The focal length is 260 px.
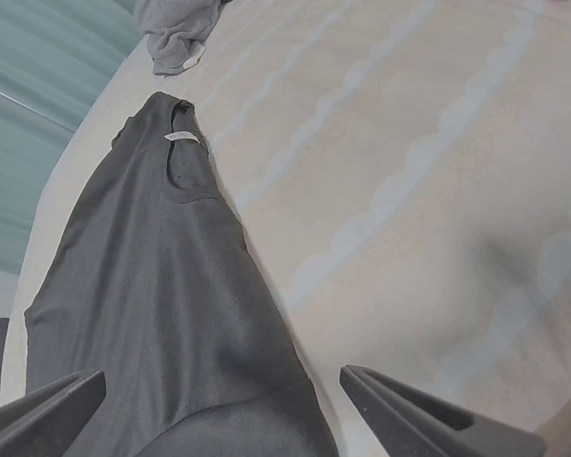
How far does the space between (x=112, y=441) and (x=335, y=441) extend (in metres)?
0.192

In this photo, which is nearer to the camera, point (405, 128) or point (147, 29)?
point (405, 128)

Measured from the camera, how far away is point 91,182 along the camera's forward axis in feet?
1.081

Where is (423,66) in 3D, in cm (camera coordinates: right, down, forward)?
(9.1, -10.0, 14.6)

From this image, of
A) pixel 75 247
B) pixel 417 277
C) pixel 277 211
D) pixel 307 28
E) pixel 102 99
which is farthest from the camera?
pixel 102 99

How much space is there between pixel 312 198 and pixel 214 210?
71 millimetres

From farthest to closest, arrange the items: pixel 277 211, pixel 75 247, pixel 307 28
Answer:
pixel 75 247 → pixel 307 28 → pixel 277 211

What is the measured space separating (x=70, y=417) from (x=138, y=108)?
0.510 m

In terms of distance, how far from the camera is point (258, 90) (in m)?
0.224

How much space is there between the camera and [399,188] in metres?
0.131

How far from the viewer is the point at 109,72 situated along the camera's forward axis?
44.64 inches

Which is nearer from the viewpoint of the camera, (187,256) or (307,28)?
(187,256)

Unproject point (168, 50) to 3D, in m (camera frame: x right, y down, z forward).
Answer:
(-0.156, -0.269, 0.313)

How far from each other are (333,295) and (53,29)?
5.725 feet

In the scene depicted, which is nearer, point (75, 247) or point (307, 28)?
point (307, 28)

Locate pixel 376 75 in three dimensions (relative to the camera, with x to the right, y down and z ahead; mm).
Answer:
(65, -101, 162)

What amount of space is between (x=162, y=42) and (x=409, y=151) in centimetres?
38.1

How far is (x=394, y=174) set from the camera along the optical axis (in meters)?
0.135

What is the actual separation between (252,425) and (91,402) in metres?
0.079

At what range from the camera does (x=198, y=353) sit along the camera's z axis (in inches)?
5.58

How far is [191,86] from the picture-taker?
12.12 inches

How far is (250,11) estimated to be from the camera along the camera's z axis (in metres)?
0.315

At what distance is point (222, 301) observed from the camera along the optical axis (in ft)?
0.486
